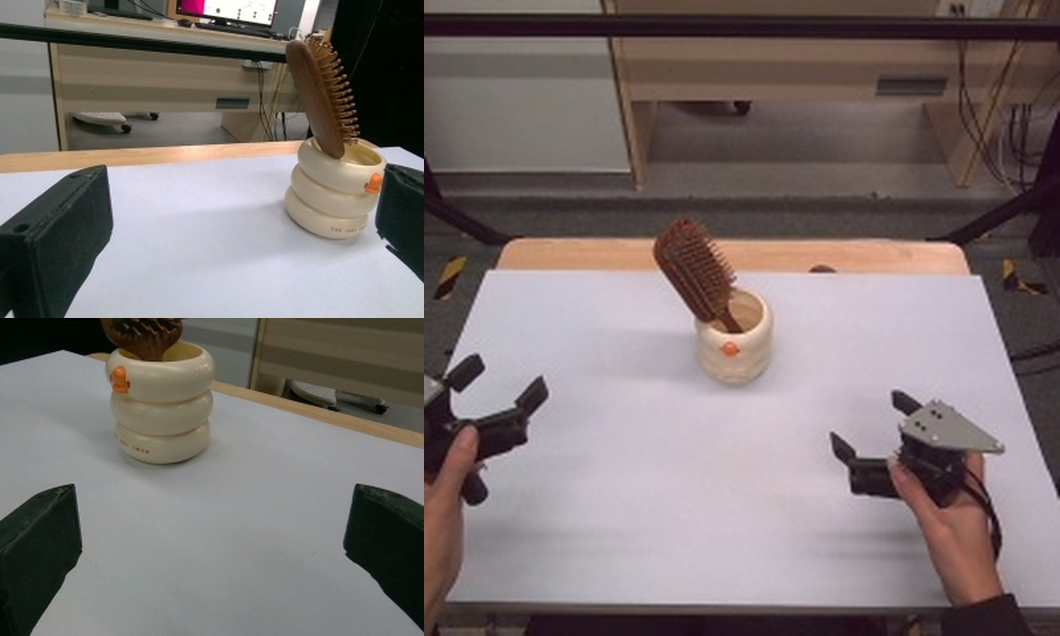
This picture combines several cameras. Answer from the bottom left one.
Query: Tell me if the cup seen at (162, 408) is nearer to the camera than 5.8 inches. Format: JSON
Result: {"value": false}
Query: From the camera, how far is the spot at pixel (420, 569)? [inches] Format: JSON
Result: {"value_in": 3.0}
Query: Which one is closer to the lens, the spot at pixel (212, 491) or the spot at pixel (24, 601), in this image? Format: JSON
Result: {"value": "spot at pixel (24, 601)"}
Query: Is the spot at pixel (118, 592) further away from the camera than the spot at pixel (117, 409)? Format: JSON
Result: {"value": false}
